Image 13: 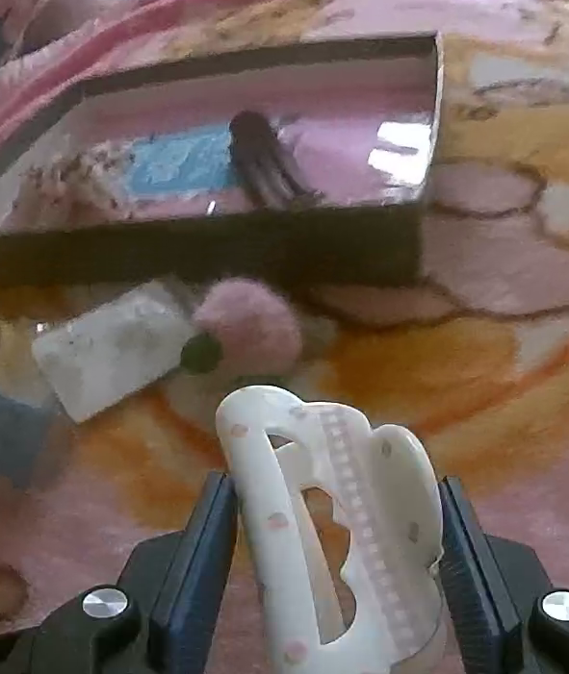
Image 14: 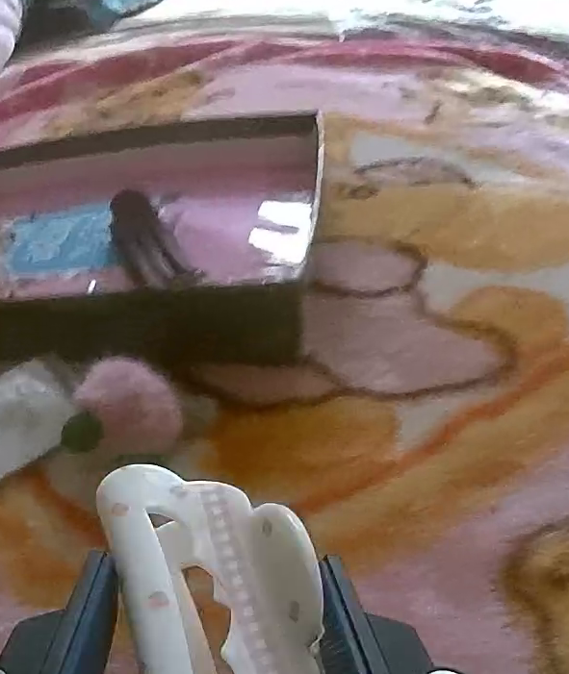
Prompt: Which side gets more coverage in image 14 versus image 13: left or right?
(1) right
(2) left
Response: (1)

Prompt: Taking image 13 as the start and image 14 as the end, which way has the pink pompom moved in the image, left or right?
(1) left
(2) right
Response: (1)

